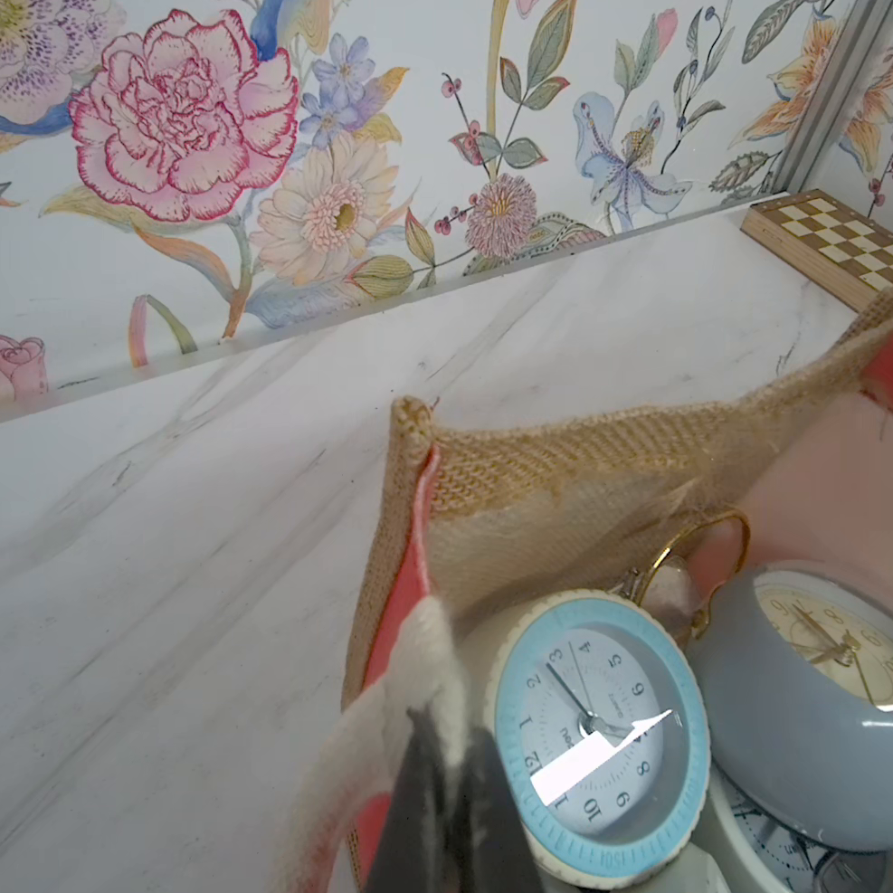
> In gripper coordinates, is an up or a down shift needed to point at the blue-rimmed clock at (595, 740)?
down
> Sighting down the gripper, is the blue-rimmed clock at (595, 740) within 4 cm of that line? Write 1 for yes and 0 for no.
0
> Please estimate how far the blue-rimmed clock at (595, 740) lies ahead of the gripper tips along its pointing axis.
67 mm
